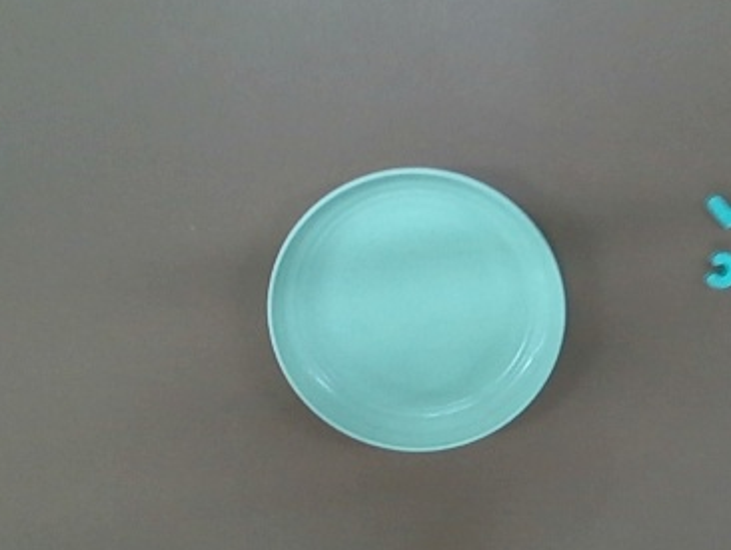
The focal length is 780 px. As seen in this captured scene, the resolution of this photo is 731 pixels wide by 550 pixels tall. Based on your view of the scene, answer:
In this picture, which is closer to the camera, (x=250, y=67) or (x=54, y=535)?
(x=250, y=67)

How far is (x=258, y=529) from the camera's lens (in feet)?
1.97

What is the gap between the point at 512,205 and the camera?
1.605 ft

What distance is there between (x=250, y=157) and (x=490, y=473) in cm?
28.5

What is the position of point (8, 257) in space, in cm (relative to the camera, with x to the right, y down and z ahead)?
(-24.1, -1.1, 55.7)

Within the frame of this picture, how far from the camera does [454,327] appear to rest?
53.7 centimetres

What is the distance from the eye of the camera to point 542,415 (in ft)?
1.82

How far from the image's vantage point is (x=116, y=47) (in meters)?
0.51

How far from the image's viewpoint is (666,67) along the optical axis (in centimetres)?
48.3

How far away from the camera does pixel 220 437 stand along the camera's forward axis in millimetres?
581

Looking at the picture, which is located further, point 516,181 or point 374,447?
point 374,447

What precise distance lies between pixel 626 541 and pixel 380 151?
35.2 centimetres

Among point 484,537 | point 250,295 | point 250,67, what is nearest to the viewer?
point 250,67

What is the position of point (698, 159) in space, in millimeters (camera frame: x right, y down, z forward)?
(220, -77, 496)

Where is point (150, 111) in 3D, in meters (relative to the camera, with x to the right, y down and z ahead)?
(-0.136, -0.104, 0.522)

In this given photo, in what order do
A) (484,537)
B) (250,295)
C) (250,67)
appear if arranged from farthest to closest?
(484,537) > (250,295) > (250,67)

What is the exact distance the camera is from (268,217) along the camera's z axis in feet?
1.75

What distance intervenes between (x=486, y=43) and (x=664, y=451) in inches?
12.59

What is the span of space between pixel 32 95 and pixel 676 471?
0.52 meters

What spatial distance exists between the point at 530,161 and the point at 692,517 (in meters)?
0.30

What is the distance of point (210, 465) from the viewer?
23.17 inches

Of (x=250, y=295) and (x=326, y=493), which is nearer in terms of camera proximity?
(x=250, y=295)

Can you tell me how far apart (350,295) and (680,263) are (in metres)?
0.23
